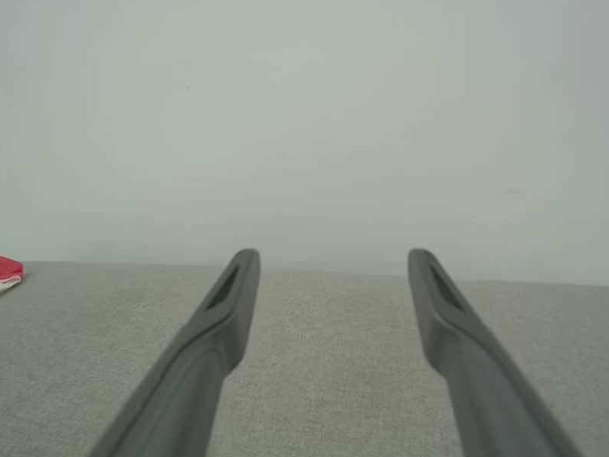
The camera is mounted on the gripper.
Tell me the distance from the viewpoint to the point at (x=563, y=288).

approx. 17.2in

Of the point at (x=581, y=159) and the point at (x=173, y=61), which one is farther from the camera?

the point at (x=173, y=61)

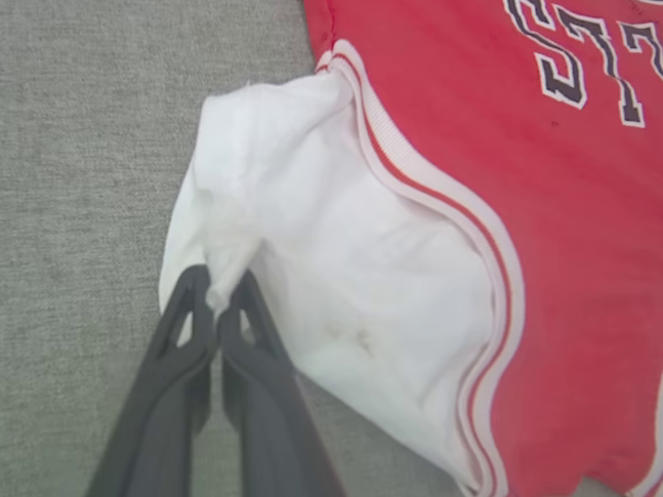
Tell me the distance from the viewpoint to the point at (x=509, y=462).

approx. 6.5in

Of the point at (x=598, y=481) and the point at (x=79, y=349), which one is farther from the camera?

the point at (x=598, y=481)

